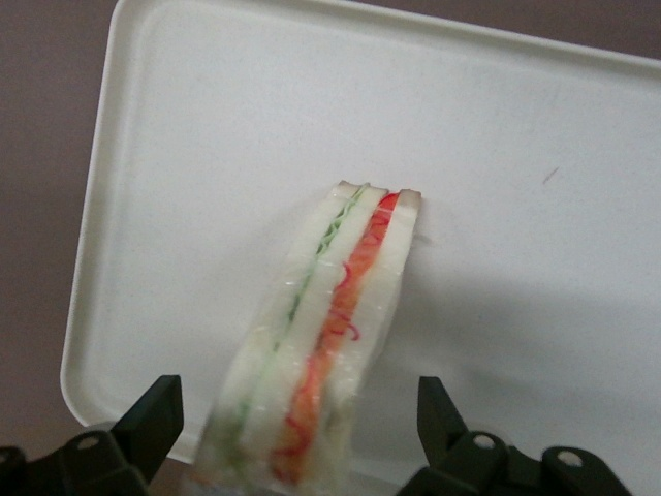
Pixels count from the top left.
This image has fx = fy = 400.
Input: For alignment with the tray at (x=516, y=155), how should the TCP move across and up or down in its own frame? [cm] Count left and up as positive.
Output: [-10.7, 9.5]
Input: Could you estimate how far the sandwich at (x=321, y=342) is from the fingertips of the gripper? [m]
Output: 0.036
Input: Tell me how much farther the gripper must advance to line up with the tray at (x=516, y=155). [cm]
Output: 5.8
